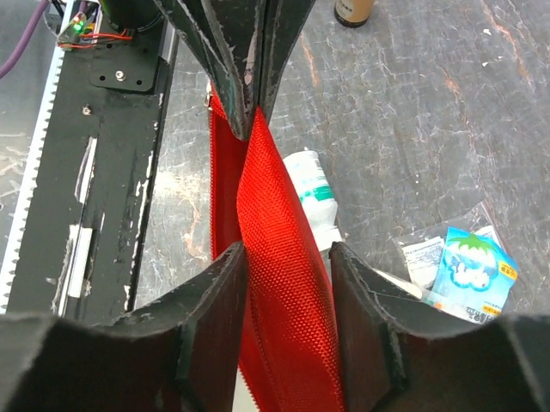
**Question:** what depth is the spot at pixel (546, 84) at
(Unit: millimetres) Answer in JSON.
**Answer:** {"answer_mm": 450}

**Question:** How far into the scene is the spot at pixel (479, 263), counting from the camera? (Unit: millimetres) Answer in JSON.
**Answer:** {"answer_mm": 377}

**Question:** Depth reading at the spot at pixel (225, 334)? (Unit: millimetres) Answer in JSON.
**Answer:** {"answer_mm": 99}

